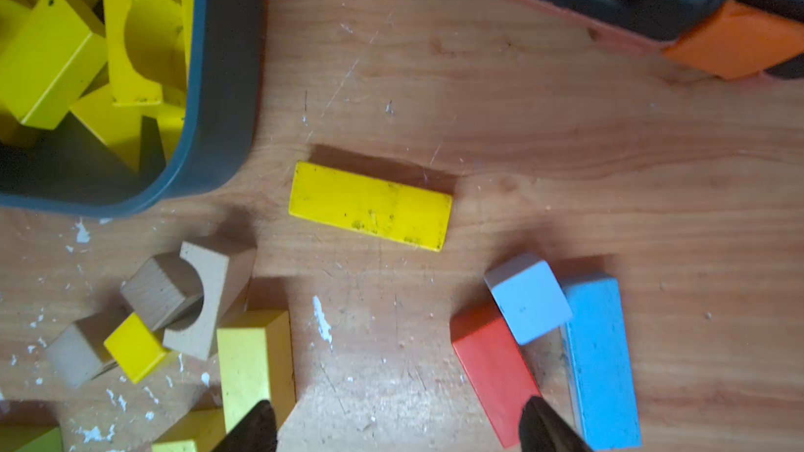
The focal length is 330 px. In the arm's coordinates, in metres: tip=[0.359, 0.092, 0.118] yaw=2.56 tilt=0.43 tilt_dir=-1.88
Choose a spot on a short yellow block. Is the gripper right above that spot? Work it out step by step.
Short yellow block: at (344, 200)
Going straight down, the gripper lands at: (425, 310)
Offset right in the picture: about -0.045 m
Offset up in the picture: about 0.061 m
Picture right, in the arm's axes = (cos(yaw), sin(yaw)) = (cos(2.56), sin(2.56)) = (-0.836, 0.549)
Picture up, in the arm's axes = (-sin(yaw), cos(yaw)) = (-0.549, -0.836)
Move = offset right * picture right + offset up * picture up = -0.045 * (-0.836, 0.549) + 0.061 * (-0.549, -0.836) = (0.004, -0.076) m
Goal = tip + move = (0.359, 0.092) + (0.004, -0.076) = (0.363, 0.016) m
Length of the move = sqrt(0.004^2 + (-0.076)^2) = 0.076 m
Lined up (within 0.02 m)? 0.076 >= 0.02, so no
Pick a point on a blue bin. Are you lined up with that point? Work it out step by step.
Blue bin: at (70, 151)
Going straight down, the gripper lands at: (425, 310)
Offset right in the picture: about -0.235 m
Offset up in the picture: about 0.092 m
Picture right, in the arm's axes = (cos(yaw), sin(yaw)) = (cos(2.56), sin(2.56)) = (-0.836, 0.549)
Picture up, in the arm's axes = (-sin(yaw), cos(yaw)) = (-0.549, -0.836)
Move = offset right * picture right + offset up * picture up = -0.235 * (-0.836, 0.549) + 0.092 * (-0.549, -0.836) = (0.146, -0.206) m
Goal = tip + move = (0.359, 0.092) + (0.146, -0.206) = (0.505, -0.114) m
Length of the move = sqrt(0.146^2 + (-0.206)^2) = 0.252 m
Lined up (within 0.02 m)? 0.252 >= 0.02, so no
